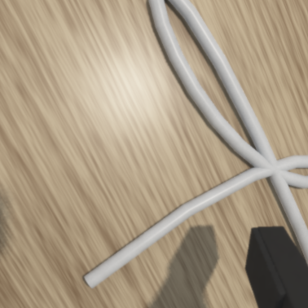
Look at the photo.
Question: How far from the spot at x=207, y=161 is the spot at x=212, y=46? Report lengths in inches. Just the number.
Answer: 1.9

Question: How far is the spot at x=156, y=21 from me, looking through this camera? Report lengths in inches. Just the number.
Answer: 6.0

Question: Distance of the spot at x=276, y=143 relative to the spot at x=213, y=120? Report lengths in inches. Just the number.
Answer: 1.4

